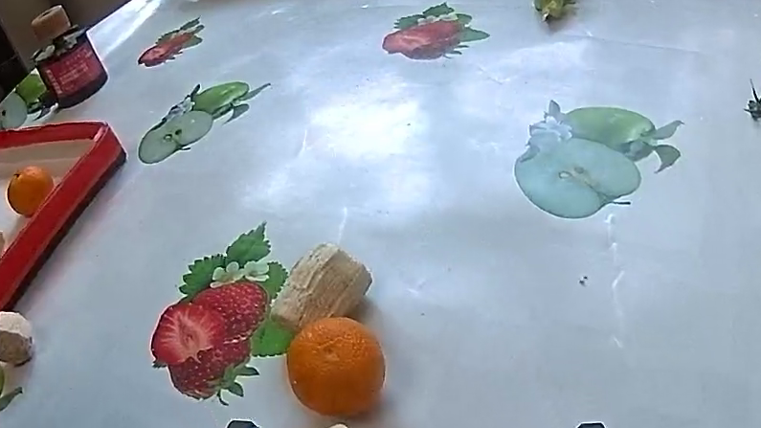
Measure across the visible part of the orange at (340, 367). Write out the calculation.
Physical size: about 3.3 cm
Endpoints: (287, 367), (384, 367)
Apparent size = 384 - 287 = 97 px
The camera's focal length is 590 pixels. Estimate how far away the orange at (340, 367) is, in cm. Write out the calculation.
Depth = focal length * physical size / apparent size = 590 * 3.3 / 97 = 20.1 cm
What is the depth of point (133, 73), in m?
0.47
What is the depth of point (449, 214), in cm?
26.7
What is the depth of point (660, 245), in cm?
23.2
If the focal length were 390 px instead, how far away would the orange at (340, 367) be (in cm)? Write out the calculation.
Depth = focal length * physical size / apparent size = 390 * 3.3 / 97 = 13.3 cm
